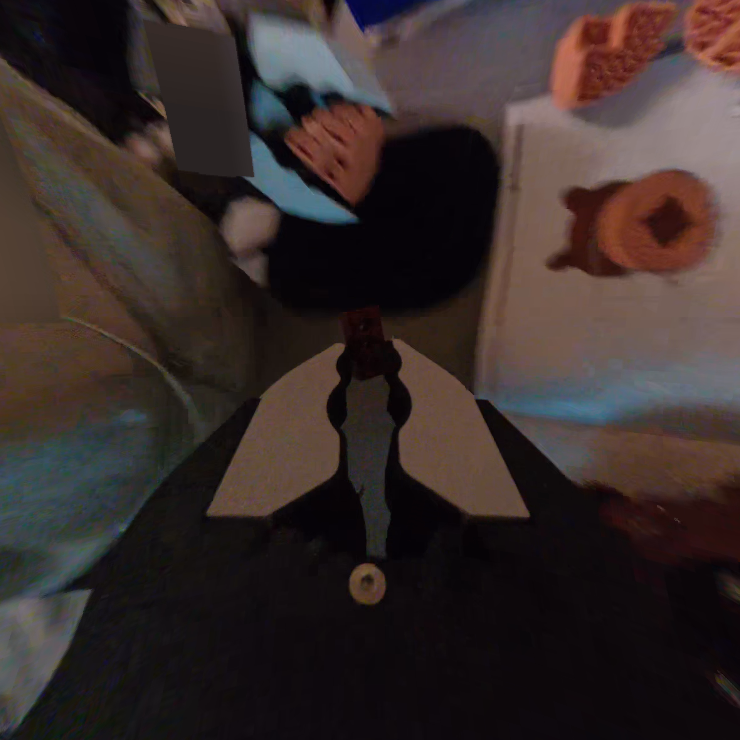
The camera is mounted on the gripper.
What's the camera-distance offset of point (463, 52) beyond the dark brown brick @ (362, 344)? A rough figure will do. 93 millimeters
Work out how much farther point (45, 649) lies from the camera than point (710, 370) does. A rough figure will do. 170 millimeters
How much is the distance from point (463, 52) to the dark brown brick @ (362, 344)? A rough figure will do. 255 millimeters
